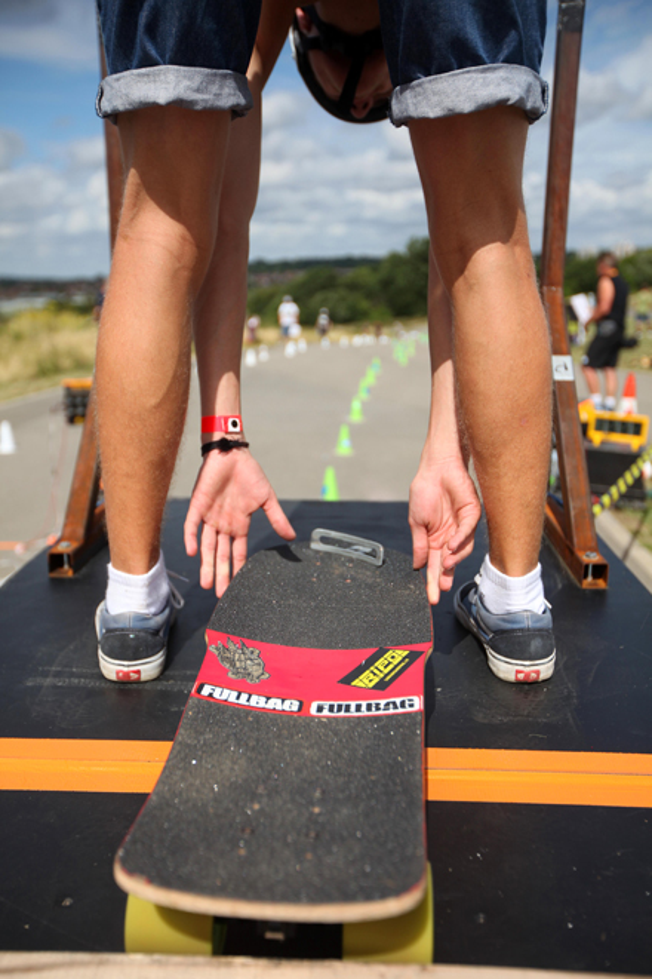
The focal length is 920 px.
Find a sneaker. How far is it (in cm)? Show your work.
Position in the image: (509, 638)
Endpoints: (457, 594), (551, 674)
Size in the image = √((551 − 457)² + (674 − 594)²) = 123 px
Physical size ≈ 16.9 cm
Depth = focal length × physical size ÷ size in the image = 920 × 16.9 ÷ 123 = 126.4 cm
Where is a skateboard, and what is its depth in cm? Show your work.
Position in the image: (298, 746)
Endpoints: (245, 915), (363, 539)
Size in the image = √((363 − 245)² + (915 − 539)²) = 394 px
Physical size ≈ 41.8 cm
Depth = focal length × physical size ÷ size in the image = 920 × 41.8 ÷ 394 = 97.6 cm
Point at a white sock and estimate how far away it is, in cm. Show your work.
Position in the image: (510, 591)
Endpoints: (480, 583), (544, 598)
Size in the image = √((544 − 480)² + (598 − 583)²) = 66 px
Physical size ≈ 9.1 cm
Depth = focal length × physical size ÷ size in the image = 920 × 9.1 ÷ 66 = 126.8 cm
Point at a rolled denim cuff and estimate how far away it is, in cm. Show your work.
Position in the image: (470, 94)
Endpoints: (391, 101), (547, 85)
Size in the image = √((547 − 391)² + (101 − 85)²) = 157 px
Physical size ≈ 17.9 cm
Depth = focal length × physical size ÷ size in the image = 920 × 17.9 ÷ 157 = 104.9 cm
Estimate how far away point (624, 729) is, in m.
1.16
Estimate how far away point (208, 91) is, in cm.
109.0
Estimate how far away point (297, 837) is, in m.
0.88
